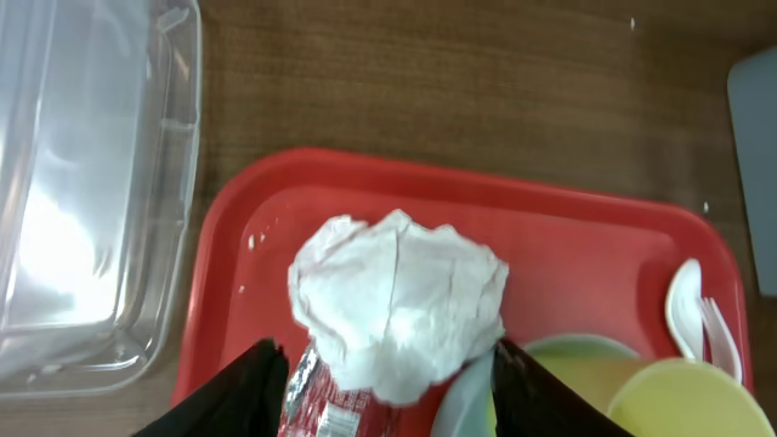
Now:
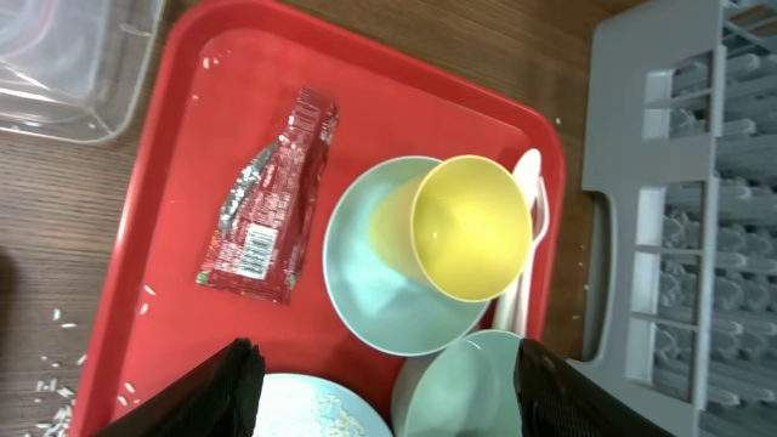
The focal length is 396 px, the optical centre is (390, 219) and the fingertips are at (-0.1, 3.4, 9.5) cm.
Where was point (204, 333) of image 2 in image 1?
out of view
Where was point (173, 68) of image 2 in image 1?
[211, 257]
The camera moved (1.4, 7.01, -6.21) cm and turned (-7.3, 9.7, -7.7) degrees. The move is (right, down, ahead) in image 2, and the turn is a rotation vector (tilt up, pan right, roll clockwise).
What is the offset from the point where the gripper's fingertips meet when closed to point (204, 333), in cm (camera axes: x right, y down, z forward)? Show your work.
Same point in image 1: out of view, so can't triangulate
Estimated depth ≈ 23.3 cm
Right of the camera = (x - centre x) · depth / focal length = (204 - 390) · 23.3 / 396 = -10.9 cm
Down from the camera = (y - centre y) · depth / focal length = (333 - 219) · 23.3 / 396 = 6.7 cm
From the fingertips = (right, down, depth) - fingertips = (-10.9, 6.7, 23.3) - (-0.1, 3.4, 9.5) = (-10.8, 3.3, 13.8) cm
Would the fingertips close on that exact spot? no
